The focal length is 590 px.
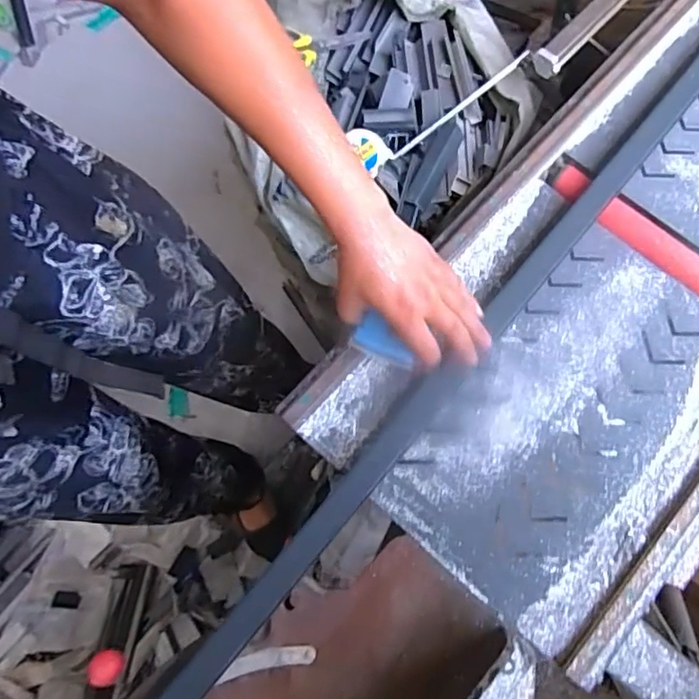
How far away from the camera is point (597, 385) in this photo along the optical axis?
0.591m

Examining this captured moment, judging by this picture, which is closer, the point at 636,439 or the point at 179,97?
the point at 636,439

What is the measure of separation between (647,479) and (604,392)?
0.327 ft

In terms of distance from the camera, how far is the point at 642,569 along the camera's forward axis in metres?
0.514

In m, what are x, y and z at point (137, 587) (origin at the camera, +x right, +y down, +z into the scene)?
(-0.415, 0.493, 1.323)

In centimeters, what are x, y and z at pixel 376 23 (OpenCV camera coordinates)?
(4.9, -47.1, 85.8)

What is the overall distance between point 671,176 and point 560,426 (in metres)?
0.339

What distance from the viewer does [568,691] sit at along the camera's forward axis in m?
1.072

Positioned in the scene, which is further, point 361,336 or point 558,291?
point 558,291

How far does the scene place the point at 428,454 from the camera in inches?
23.71

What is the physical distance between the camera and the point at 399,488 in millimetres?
598

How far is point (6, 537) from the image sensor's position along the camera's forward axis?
138.7cm

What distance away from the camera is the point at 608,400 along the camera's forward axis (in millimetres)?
585

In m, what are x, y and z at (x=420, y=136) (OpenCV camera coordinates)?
(0.103, -0.284, 0.780)

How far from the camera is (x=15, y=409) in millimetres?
569

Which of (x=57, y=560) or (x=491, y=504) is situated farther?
(x=57, y=560)

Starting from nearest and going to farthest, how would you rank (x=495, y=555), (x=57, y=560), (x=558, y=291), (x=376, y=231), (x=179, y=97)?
1. (x=376, y=231)
2. (x=495, y=555)
3. (x=558, y=291)
4. (x=57, y=560)
5. (x=179, y=97)

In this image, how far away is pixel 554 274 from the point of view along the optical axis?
63.3 cm

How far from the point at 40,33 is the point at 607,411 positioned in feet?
6.277

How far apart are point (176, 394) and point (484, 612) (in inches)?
40.20

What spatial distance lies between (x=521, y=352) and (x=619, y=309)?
125 mm

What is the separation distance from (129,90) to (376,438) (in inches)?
64.20

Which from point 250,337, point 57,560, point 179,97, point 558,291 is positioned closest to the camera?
point 558,291
